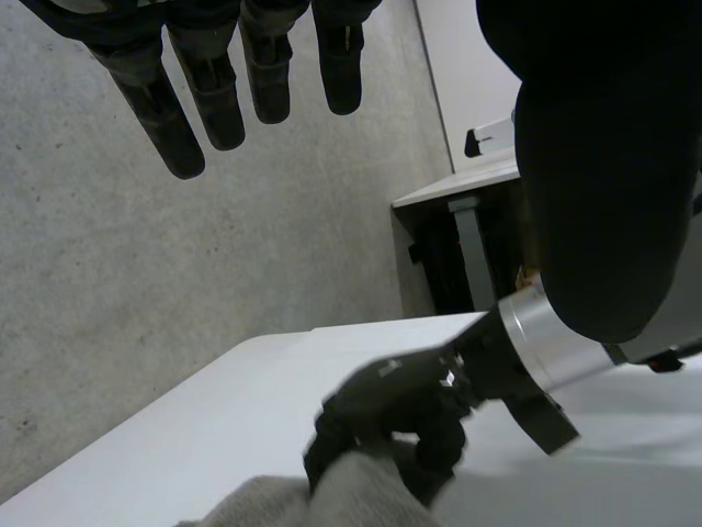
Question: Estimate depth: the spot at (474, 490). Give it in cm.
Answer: Maybe 34 cm.

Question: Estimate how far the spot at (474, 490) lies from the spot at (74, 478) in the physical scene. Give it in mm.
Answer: 511 mm or so.

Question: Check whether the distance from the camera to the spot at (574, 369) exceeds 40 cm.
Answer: No.

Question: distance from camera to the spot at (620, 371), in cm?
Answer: Around 43 cm.

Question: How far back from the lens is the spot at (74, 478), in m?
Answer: It's about 0.55 m away.

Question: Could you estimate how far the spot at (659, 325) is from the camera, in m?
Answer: I'd say 0.24 m.

